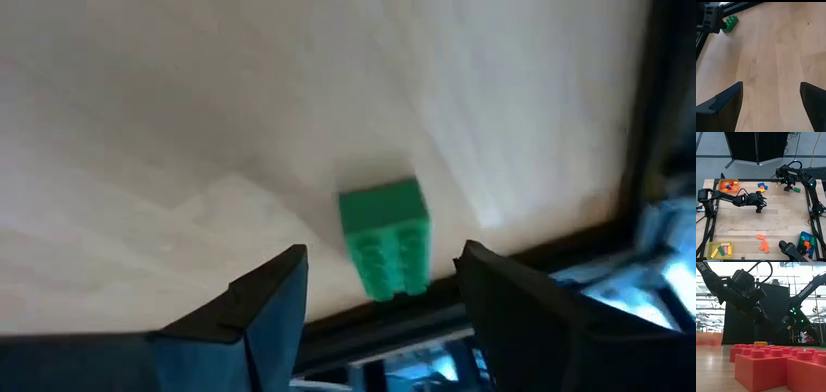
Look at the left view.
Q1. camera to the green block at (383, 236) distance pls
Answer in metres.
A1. 0.128 m

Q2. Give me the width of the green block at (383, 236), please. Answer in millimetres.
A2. 31 mm

